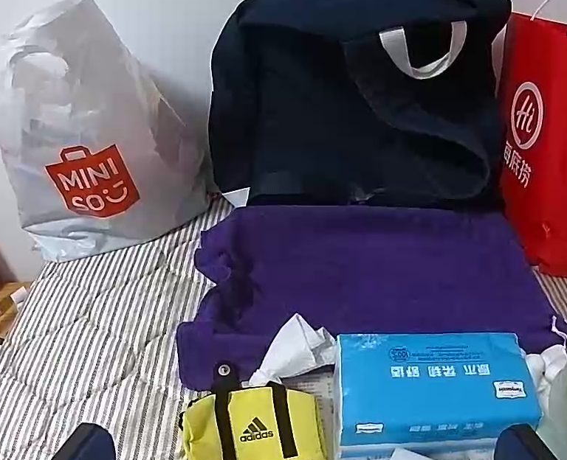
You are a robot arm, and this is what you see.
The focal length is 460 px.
Q: Please identify which of pixel (44,193) and pixel (262,91) is nearest the camera.
A: pixel (44,193)
Q: Kindly provide the distance between pixel (262,91) and pixel (300,82).
A: approx. 5 cm
Q: How far off is pixel (131,281) from whoever took this picture?
A: approx. 51 cm
Q: Estimate the distance from the camera to pixel (555,9).
A: approx. 52 cm
